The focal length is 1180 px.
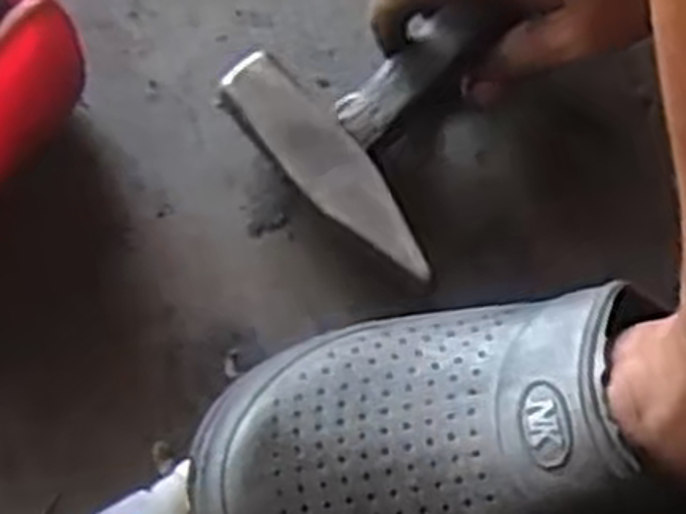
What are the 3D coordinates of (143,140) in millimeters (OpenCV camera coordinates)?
(-89, -52, 525)

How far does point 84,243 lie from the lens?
1.667 ft

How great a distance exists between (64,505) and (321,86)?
21.7 centimetres

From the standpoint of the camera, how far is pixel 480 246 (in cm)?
51.7

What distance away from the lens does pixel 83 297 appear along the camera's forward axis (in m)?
0.500

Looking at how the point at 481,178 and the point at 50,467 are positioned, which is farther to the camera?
the point at 481,178

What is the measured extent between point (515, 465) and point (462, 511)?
0.95 inches

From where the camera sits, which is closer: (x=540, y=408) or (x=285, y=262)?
(x=540, y=408)

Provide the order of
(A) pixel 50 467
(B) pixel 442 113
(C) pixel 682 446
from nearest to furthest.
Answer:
(C) pixel 682 446 → (A) pixel 50 467 → (B) pixel 442 113

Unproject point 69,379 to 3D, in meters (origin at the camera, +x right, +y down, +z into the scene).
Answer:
(-0.114, 0.051, 0.486)

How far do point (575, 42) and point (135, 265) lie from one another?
205mm

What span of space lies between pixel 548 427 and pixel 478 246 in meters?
0.130

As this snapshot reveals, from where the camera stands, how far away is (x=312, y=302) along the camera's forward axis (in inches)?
19.39

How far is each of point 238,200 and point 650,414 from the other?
20.6 cm

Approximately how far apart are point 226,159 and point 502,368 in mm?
167

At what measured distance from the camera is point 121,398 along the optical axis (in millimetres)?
483

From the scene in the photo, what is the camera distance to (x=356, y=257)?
497 millimetres

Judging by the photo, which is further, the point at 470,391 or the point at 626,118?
the point at 626,118

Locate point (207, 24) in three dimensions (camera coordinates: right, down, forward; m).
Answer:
(-0.063, -0.108, 0.546)

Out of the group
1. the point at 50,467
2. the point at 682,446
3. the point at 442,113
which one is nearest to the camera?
the point at 682,446

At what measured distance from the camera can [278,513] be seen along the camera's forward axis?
403mm

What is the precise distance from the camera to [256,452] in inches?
16.21

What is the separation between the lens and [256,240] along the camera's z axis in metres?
0.508
